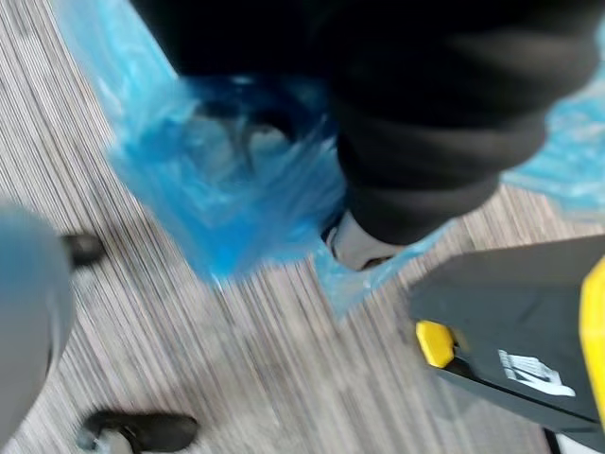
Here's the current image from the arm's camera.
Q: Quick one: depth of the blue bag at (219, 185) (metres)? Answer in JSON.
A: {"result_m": 0.097}
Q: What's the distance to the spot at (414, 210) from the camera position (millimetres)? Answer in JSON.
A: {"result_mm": 65}
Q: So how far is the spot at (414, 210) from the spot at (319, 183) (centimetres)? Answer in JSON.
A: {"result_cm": 4.0}
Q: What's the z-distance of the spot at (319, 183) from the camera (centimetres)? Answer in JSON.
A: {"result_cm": 9.7}
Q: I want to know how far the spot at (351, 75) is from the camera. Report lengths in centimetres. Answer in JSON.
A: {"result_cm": 5.5}
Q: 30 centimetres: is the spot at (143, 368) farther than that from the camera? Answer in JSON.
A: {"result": true}
